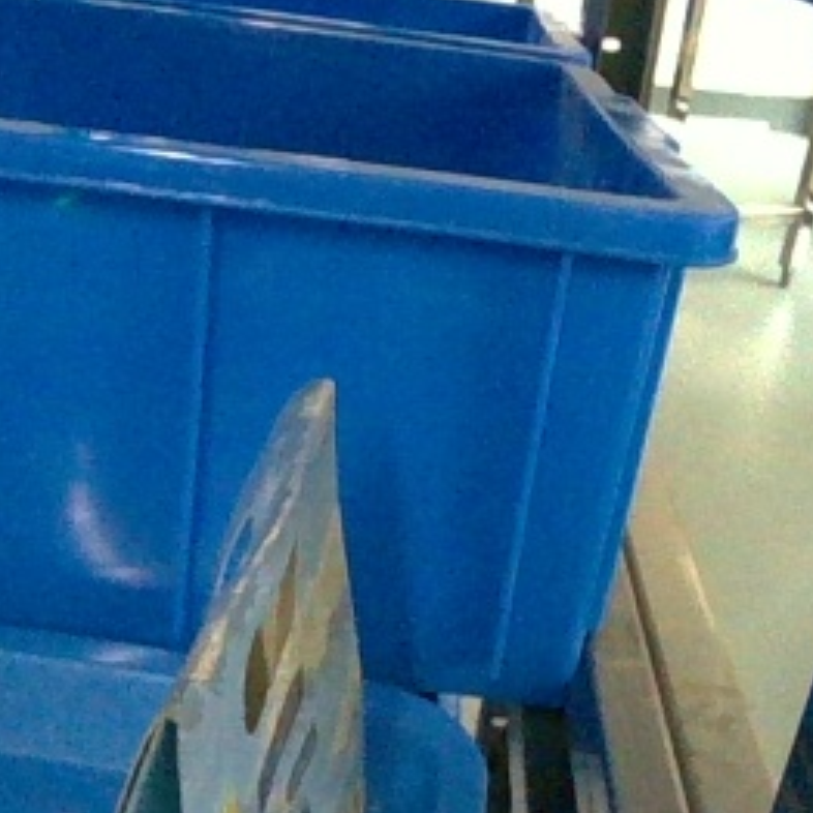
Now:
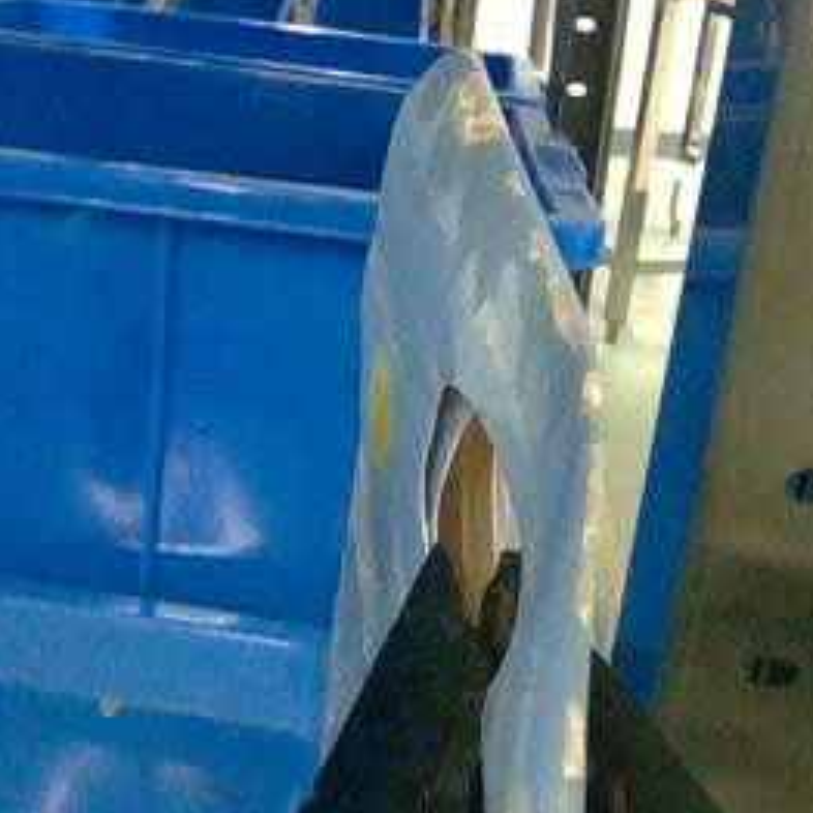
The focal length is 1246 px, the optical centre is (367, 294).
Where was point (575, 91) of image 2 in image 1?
[610, 46]
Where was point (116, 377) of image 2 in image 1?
[139, 392]
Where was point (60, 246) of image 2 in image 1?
[72, 236]
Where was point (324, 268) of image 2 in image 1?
[397, 264]
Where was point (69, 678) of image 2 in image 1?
[84, 745]
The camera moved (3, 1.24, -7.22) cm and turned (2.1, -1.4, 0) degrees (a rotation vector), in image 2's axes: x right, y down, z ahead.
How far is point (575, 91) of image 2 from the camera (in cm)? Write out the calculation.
Same point in image 1: (610, 46)
Lens distortion: small
Corrected for the turn = (610, 46) rotated by (-2.1, 1.4, 0) degrees = (640, 92)
Parallax in x = 640 - 575 = 65 px
Pixels from centre = 640 - 367 = 273 px
Depth = (focal length * move right - pixels from centre * move ahead) / parallax = (1246 * 3 - 273 * (-7.22)) / 65 = (3738 - (-1971.06)) / 65 = 5709.06 / 65 = 87.8 cm
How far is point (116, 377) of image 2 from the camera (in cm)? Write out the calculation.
Same point in image 1: (139, 392)
Lens distortion: small
Corrected for the turn = (139, 392) rotated by (-2.1, 1.4, 0) degrees = (170, 438)
Parallax in y = 438 - 377 = 61 px
Pixels from centre = 438 - 294 = 144 px
Depth = (focal length * move down - pixels from centre * move ahead) / parallax = (1246 * 1.24 - 144 * (-7.22)) / 61 = (1545.04 - (-1039.68)) / 61 = 2584.72 / 61 = 42.4 cm
